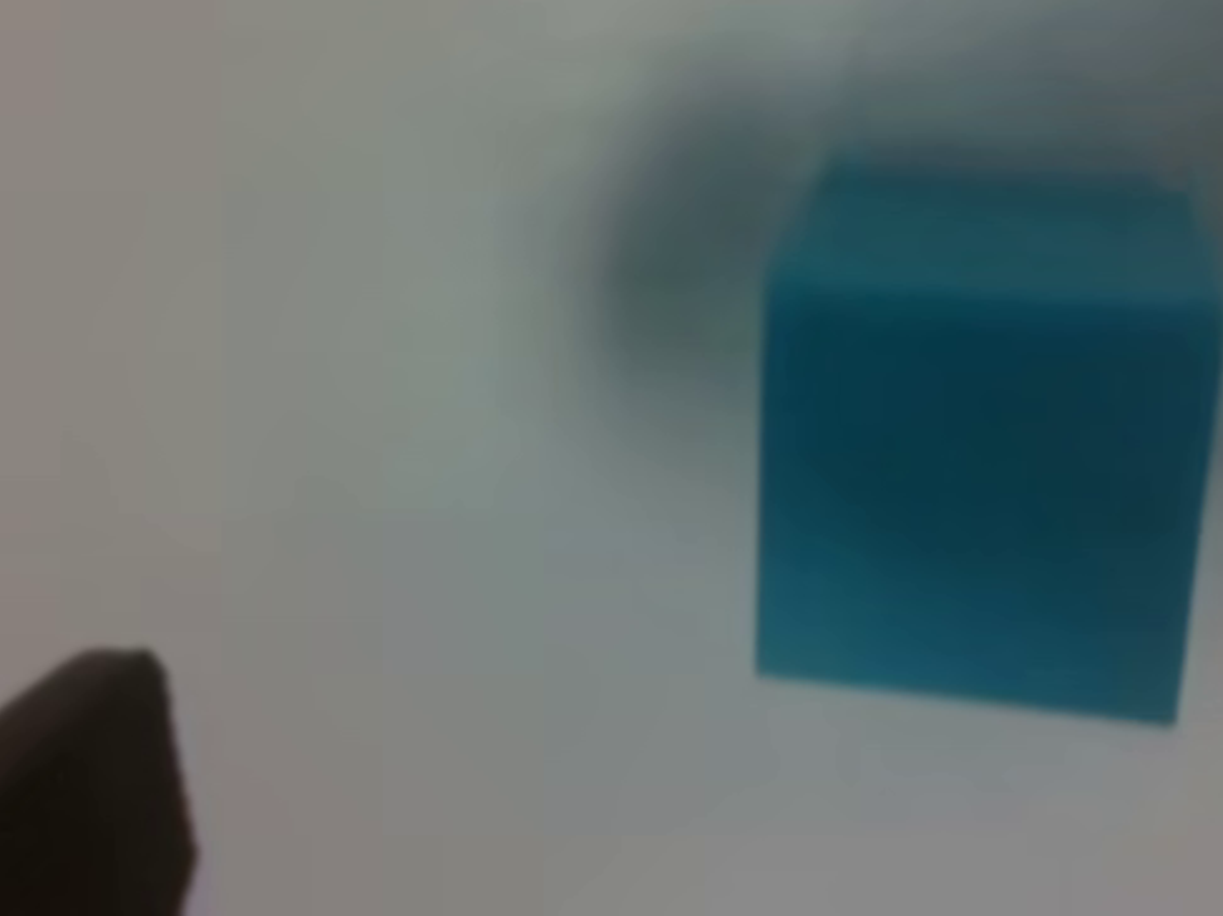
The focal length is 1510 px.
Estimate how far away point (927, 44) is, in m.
0.163
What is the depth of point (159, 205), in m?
0.188
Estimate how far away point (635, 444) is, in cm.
18.2
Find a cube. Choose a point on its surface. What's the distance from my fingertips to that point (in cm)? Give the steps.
Where the fingertips would meet: pixel (758, 710), depth ≈ 12.0 cm
Cube: pixel (985, 439), depth ≈ 13.4 cm
Forward = object depth − fingertip depth = 13.4 − 12.0 = 1.4 cm
Right of the fingertips ≈ 2.1 cm
Down from the fingertips ≈ -2.0 cm
Distance = √(forward² + right² + down²) = √(1.4² + 2.1² + (-2.0)²) = 3.2 cm
